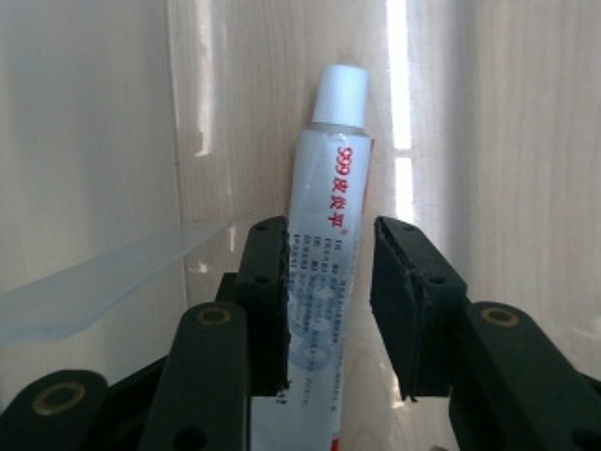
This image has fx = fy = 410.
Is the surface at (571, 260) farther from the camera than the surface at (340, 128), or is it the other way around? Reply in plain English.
The surface at (571, 260) sits farther back.
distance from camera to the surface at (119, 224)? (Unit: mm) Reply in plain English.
It's 135 mm away.
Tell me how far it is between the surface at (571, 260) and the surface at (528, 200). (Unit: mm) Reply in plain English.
My estimate is 25 mm.
